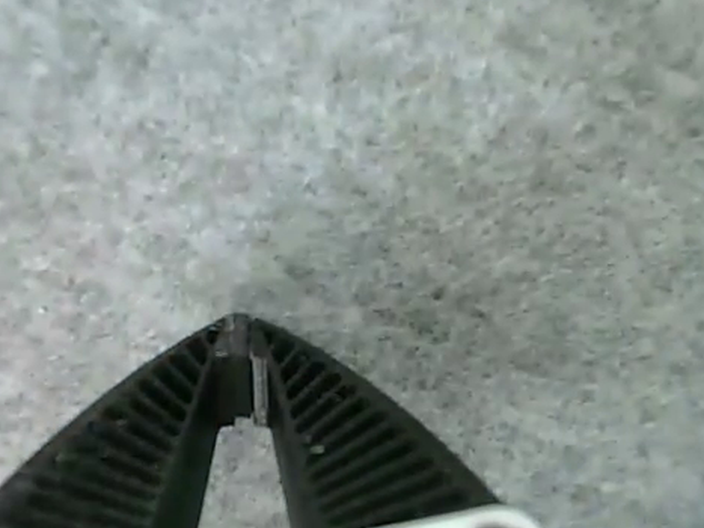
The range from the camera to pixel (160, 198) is 110 mm.
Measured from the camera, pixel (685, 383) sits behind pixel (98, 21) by 37 mm.
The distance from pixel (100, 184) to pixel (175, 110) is 18 mm.
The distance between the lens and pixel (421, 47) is 105 mm.
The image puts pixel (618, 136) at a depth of 115 mm.
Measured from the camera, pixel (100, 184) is 108 mm away.
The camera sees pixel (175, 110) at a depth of 105 mm.
